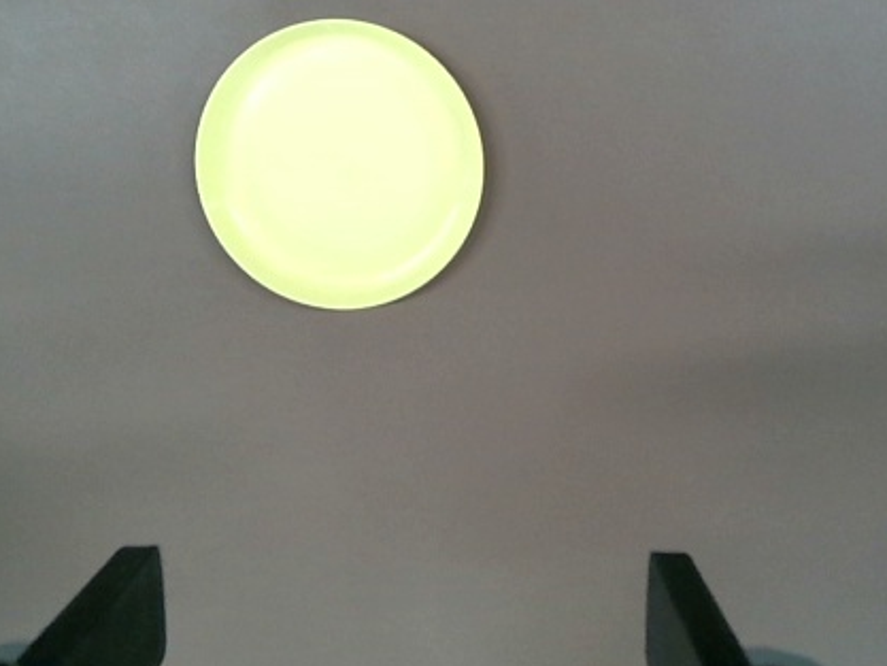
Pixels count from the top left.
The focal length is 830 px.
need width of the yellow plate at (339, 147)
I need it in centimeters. Looks like 18.2 cm.
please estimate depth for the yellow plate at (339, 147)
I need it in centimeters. Somewhere near 53.2 cm.
